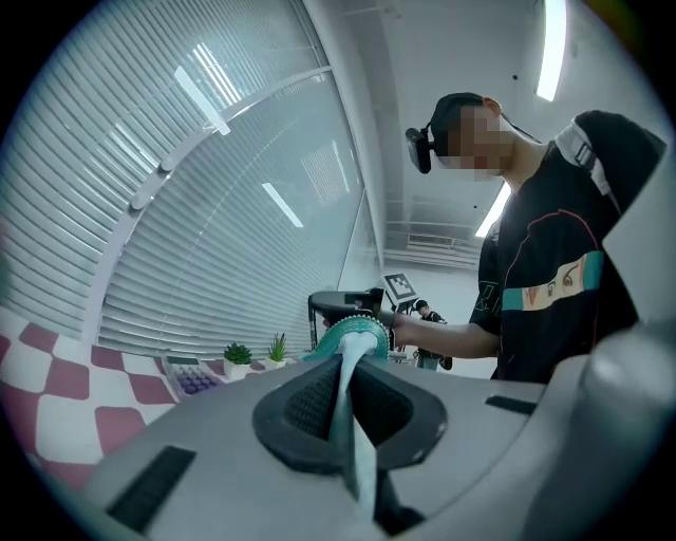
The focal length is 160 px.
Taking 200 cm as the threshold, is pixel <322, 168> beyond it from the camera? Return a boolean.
false
